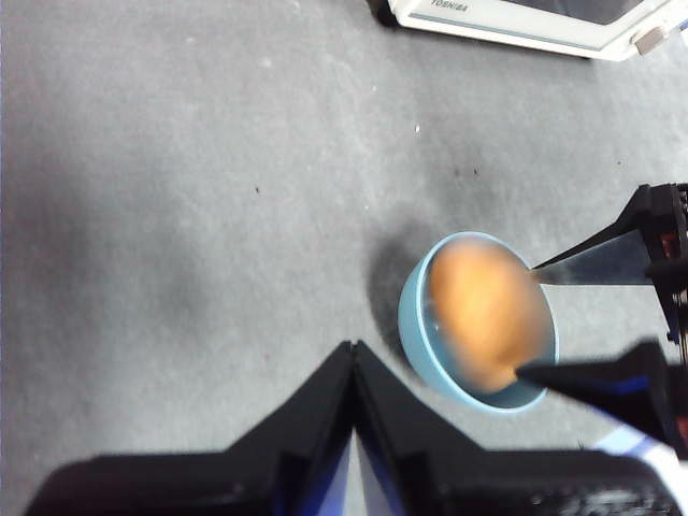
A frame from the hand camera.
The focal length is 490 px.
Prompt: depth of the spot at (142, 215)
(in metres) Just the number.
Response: 0.289

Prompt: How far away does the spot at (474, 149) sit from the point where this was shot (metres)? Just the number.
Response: 0.458

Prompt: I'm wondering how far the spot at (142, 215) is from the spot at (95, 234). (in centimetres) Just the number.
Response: 2.8

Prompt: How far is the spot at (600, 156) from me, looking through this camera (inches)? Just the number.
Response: 22.2

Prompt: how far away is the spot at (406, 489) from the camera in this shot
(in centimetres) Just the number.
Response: 6.5

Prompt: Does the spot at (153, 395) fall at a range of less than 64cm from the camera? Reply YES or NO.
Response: YES

